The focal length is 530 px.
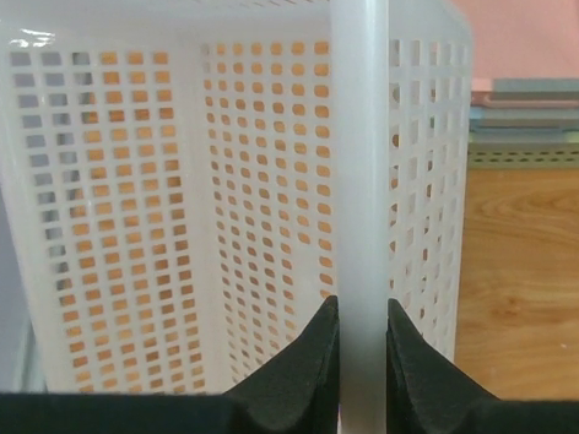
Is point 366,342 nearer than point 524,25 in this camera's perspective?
Yes

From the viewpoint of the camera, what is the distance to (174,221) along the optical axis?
0.965 feet

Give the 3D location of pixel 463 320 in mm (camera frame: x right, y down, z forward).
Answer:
(157, 93, 458)

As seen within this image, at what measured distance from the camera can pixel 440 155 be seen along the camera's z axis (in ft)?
0.58

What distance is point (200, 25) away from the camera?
252 mm

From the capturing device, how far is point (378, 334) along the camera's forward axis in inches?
4.60

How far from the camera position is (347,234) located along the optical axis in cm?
11.2

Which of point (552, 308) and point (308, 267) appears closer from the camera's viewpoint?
point (308, 267)

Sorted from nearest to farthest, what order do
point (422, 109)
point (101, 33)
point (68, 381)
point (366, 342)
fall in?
point (366, 342), point (422, 109), point (101, 33), point (68, 381)

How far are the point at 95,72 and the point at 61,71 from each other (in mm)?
15

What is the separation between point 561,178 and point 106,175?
0.42 metres

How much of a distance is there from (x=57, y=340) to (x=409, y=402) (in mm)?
236

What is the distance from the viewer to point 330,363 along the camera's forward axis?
93 millimetres

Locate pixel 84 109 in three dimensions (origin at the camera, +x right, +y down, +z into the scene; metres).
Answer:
(-0.093, -0.049, 0.261)

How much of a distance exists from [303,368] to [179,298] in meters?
0.22

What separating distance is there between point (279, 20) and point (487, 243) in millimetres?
332

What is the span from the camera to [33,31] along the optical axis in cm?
23.9

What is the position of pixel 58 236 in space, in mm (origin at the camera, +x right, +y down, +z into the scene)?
(-107, 9, 264)

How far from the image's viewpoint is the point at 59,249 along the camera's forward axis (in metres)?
0.27

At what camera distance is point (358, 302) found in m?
0.12

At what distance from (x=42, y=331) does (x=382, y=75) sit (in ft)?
0.73

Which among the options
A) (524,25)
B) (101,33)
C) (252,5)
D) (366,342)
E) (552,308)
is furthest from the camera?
(524,25)

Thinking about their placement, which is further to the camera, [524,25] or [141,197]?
[524,25]
